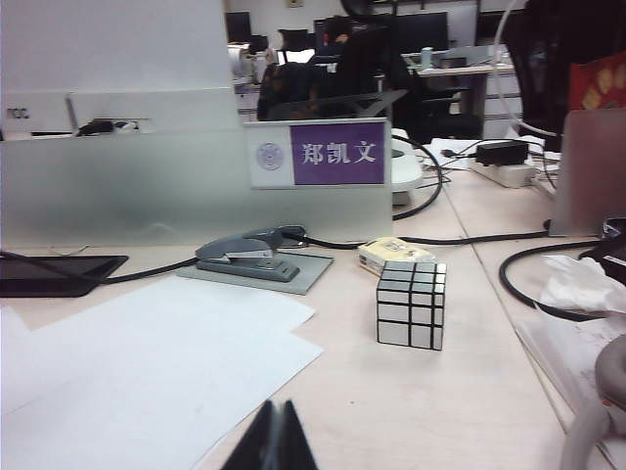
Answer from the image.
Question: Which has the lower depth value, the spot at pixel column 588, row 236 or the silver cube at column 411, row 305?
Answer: the silver cube at column 411, row 305

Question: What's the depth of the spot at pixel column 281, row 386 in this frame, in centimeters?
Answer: ~36.4 cm

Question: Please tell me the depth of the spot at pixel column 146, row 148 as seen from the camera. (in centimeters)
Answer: ~61.0 cm

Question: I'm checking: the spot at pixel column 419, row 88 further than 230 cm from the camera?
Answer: yep

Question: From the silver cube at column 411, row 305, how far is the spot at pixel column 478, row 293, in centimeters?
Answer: ~12.9 cm

